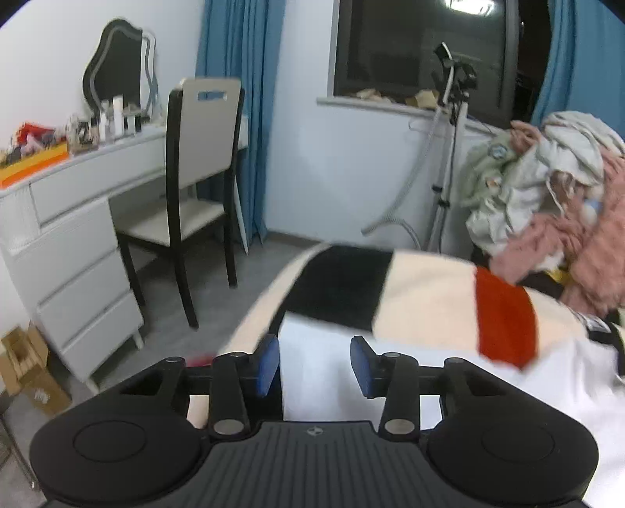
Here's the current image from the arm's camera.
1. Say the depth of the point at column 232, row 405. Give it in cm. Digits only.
6.9
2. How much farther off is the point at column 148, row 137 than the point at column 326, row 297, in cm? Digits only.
51.0
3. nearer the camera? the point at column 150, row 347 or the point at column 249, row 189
point at column 150, row 347
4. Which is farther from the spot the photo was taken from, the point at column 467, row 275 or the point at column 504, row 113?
point at column 504, row 113
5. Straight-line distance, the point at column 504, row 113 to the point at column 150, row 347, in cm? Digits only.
196.1
